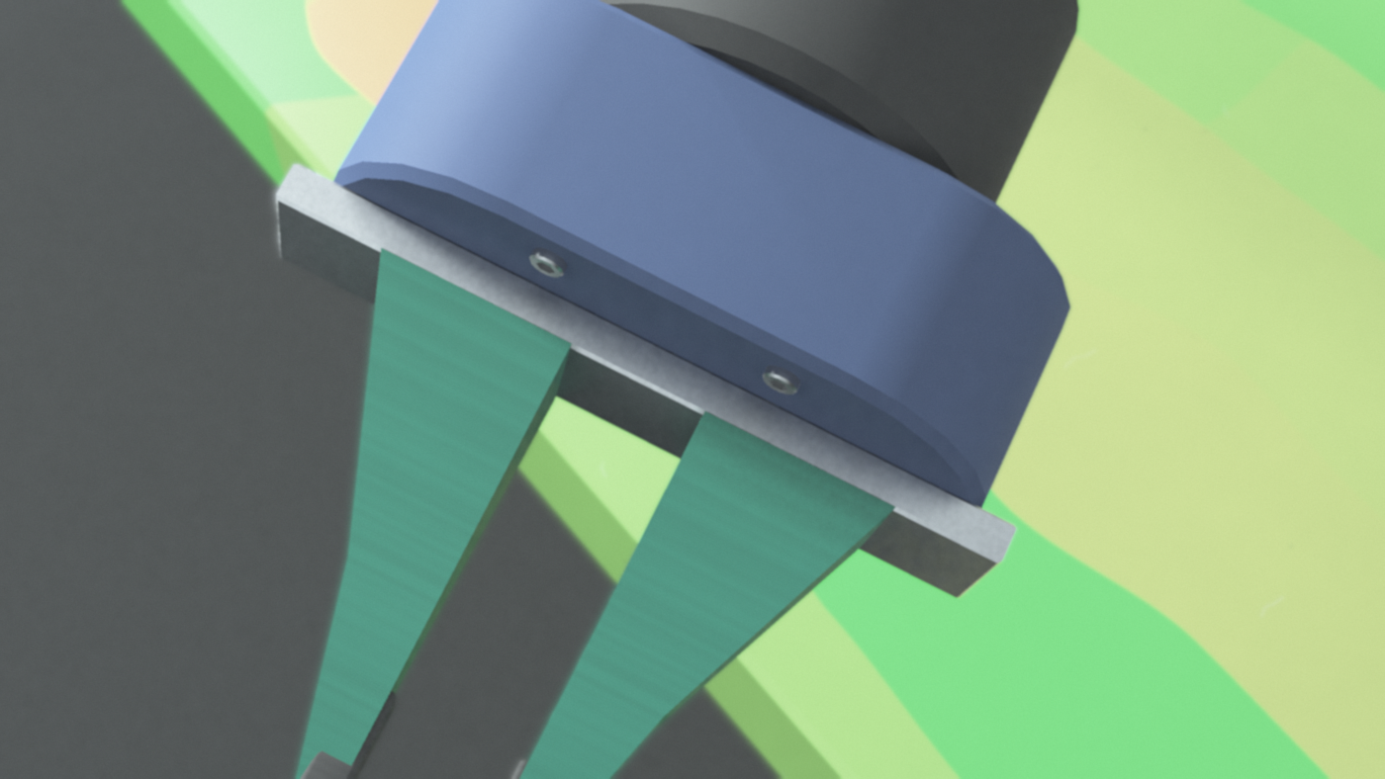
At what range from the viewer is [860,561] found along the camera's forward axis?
49.1 centimetres

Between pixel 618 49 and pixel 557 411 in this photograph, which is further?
pixel 557 411

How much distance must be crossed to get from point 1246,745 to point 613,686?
20.5 cm

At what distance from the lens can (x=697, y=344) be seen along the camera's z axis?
307mm

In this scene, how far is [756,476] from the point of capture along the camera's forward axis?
30.8 cm

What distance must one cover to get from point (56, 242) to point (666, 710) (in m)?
1.261

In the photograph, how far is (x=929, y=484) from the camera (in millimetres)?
312

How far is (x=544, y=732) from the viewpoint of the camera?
0.300 metres

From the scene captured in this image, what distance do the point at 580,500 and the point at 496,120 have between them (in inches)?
8.70

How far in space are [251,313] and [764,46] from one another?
118.4cm

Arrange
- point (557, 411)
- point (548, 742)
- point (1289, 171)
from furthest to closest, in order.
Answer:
1. point (1289, 171)
2. point (557, 411)
3. point (548, 742)

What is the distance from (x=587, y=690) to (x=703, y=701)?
99.3cm

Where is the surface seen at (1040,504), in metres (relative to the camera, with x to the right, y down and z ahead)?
(0.075, 0.025, 0.501)

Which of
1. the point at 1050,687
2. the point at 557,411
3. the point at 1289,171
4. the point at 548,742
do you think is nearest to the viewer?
the point at 548,742

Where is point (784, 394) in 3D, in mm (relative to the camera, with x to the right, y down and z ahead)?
(12, 1, 309)

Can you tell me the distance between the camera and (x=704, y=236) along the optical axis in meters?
0.299

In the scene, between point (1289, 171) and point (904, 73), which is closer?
point (904, 73)

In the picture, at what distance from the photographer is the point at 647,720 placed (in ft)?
0.990

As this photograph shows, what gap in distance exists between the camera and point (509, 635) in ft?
4.300

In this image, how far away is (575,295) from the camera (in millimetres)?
311

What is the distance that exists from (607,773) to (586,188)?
7.5 centimetres

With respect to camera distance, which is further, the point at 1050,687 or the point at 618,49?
the point at 1050,687

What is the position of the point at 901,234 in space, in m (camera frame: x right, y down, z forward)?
(0.027, -0.020, 0.303)
